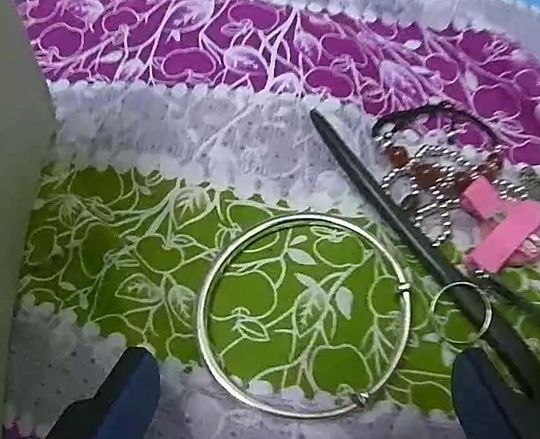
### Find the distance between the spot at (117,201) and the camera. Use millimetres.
That's 157 millimetres.

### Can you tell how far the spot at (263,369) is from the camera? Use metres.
It's roughly 0.129 metres from the lens.

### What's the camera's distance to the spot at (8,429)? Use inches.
Looks like 4.5 inches.

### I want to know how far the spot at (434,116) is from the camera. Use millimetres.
Roughly 194 millimetres from the viewpoint.

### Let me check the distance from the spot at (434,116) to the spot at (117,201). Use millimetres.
Around 134 millimetres, point to point.

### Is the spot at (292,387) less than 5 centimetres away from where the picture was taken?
no

